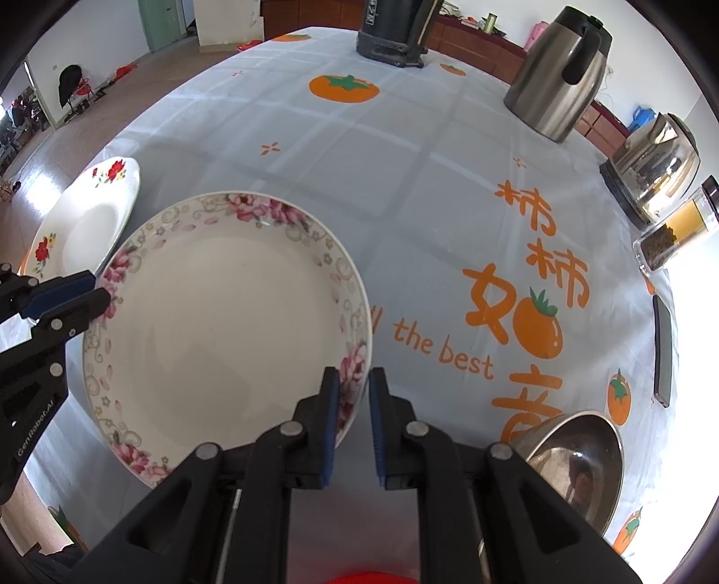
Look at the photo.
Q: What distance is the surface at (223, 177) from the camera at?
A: 199 mm, roughly.
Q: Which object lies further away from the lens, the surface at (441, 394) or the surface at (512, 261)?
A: The more distant is the surface at (512, 261).
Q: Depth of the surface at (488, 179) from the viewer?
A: Maybe 229 mm.
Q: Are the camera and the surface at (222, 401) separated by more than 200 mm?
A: No
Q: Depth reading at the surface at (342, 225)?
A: It's roughly 191 mm from the lens.
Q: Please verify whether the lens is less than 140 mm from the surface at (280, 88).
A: No
